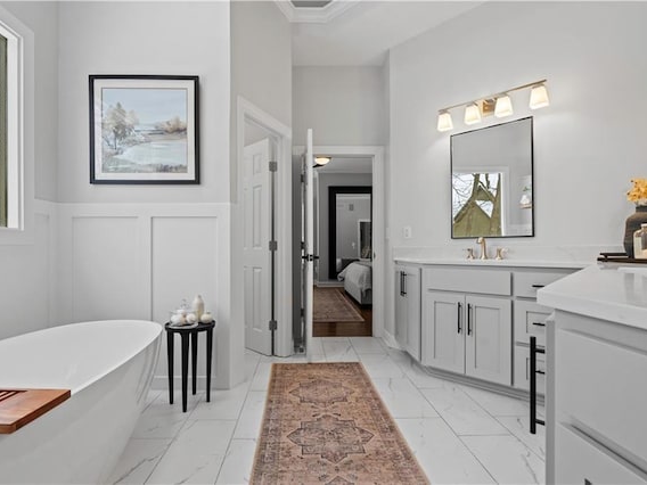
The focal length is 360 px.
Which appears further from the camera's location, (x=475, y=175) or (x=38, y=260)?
(x=475, y=175)

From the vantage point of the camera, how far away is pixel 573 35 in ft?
8.89

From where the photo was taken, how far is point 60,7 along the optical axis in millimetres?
2485

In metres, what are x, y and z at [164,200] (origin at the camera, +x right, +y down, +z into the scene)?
(-1.16, -0.30, 2.57)

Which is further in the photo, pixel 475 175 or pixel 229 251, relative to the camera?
pixel 475 175

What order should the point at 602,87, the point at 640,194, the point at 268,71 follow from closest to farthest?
the point at 640,194
the point at 602,87
the point at 268,71

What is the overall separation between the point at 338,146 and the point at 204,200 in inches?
77.0

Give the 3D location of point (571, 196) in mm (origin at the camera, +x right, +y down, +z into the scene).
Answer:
(1796, -336, 2710)

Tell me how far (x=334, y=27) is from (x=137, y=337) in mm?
3200

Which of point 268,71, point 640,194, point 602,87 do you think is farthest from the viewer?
point 268,71

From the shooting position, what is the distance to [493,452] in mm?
1842

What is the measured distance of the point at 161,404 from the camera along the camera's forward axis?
2325 millimetres

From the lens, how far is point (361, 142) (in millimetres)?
4078

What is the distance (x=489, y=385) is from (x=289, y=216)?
208cm

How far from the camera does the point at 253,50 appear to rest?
2897mm

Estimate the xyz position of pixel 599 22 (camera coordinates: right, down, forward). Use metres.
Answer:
(1.91, -1.53, 2.60)

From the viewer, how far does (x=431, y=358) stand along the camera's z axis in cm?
287

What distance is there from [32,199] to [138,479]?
5.92ft

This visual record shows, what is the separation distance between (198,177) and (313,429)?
1.84 m

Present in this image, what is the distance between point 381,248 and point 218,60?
2.43 meters

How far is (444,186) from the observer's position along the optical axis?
3.43 metres

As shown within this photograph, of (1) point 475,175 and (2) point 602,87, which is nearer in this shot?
(2) point 602,87

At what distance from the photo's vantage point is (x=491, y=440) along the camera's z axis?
1958 mm
